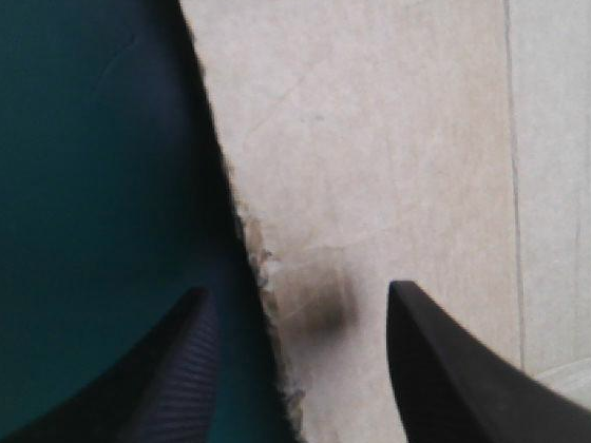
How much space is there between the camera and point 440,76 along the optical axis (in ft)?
0.480

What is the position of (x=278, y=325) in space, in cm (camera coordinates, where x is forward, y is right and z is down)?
(15.1, -0.5, 3.0)

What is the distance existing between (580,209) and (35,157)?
170 mm

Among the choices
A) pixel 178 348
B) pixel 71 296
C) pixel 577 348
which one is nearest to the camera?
pixel 178 348

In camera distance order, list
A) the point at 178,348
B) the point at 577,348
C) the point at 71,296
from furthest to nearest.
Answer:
the point at 577,348 → the point at 71,296 → the point at 178,348

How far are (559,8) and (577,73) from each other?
0.86 inches

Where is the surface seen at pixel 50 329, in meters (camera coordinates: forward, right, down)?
(0.135, -0.062, 0.027)

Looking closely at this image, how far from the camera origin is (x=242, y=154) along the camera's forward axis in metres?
0.130

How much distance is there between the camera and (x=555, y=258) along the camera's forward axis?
0.186 metres

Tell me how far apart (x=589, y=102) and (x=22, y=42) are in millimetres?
164

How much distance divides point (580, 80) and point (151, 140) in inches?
5.25

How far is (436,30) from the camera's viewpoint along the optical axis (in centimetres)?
14.1

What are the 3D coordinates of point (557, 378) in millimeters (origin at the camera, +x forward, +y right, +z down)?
(210, 102, 61)

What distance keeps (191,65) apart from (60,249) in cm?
5.5

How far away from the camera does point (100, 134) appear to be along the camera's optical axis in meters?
0.123

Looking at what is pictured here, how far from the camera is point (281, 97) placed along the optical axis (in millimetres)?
131

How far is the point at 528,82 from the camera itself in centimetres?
15.7

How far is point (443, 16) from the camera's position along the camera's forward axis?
0.461ft

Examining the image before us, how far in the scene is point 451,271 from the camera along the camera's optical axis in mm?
171

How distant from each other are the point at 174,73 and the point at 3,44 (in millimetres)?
36

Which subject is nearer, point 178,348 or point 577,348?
point 178,348

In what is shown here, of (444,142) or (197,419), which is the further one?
(444,142)

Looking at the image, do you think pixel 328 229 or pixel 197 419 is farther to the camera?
pixel 328 229
